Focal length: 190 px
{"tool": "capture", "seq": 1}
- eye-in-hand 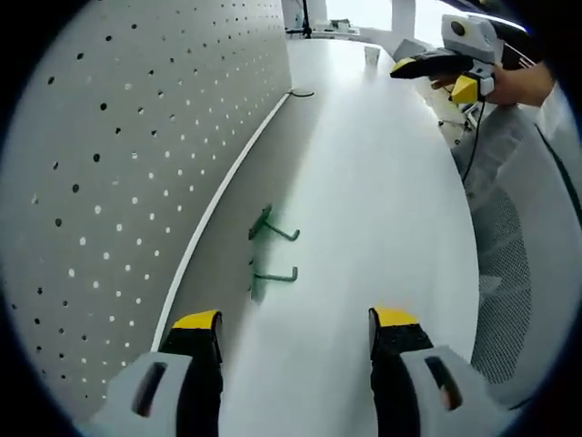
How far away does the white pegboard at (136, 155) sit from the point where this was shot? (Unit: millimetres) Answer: About 107 mm.
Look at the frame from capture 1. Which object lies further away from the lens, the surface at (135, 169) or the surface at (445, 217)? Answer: The surface at (445, 217) is the farther one.
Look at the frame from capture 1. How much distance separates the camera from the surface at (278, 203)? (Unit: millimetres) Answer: Approximately 225 mm.
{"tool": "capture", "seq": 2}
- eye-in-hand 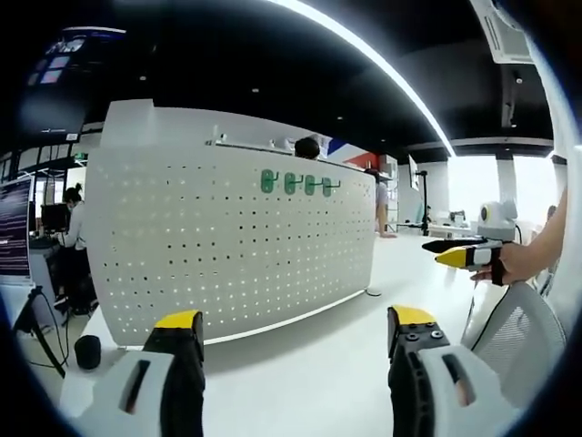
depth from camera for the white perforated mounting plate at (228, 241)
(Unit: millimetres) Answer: Somewhere near 323 mm.
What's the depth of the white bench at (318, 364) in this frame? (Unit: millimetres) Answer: 268 mm, roughly.
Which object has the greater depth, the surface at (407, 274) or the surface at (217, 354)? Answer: My answer is the surface at (407, 274).
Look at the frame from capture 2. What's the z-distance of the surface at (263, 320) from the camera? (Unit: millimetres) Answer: The surface at (263, 320) sits about 371 mm away.
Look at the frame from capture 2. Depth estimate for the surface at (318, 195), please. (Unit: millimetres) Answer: 429 mm from the camera.
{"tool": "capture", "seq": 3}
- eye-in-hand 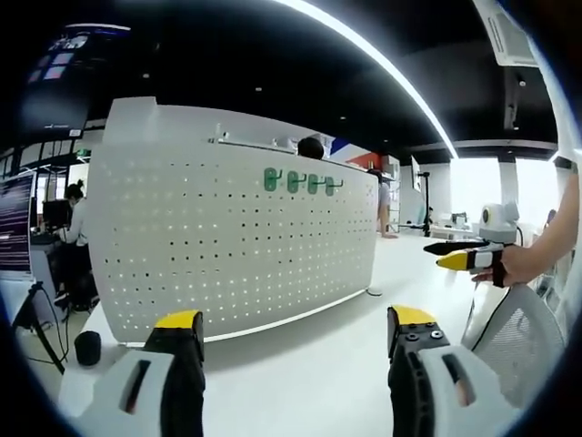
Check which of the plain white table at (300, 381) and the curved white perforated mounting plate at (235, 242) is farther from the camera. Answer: Probably the curved white perforated mounting plate.
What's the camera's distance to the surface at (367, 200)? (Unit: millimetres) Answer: Approximately 535 mm.
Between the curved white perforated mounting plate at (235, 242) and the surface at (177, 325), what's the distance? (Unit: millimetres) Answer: They're about 255 mm apart.
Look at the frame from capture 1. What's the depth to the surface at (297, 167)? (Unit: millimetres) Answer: Depth: 252 mm.
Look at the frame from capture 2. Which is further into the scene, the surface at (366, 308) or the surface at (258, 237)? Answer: My answer is the surface at (366, 308).
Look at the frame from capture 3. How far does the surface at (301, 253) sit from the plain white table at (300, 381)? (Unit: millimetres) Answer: It comes to 261 mm.
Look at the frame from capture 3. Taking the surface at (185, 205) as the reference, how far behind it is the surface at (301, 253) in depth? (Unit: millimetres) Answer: Looks like 137 mm.
